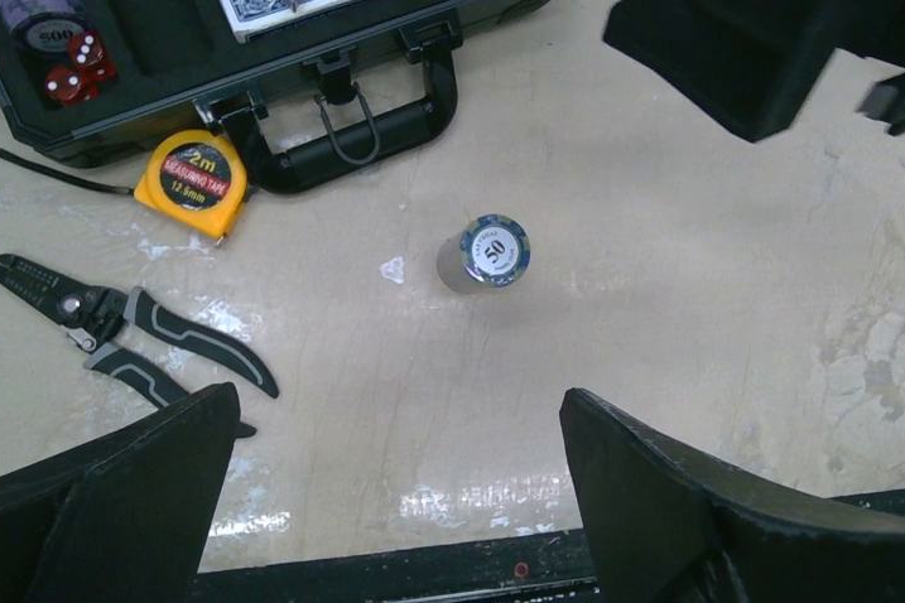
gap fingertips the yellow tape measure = 231 mm
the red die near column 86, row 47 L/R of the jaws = left
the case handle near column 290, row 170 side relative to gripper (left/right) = left
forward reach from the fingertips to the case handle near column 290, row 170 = 194 mm
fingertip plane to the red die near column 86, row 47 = 209 mm
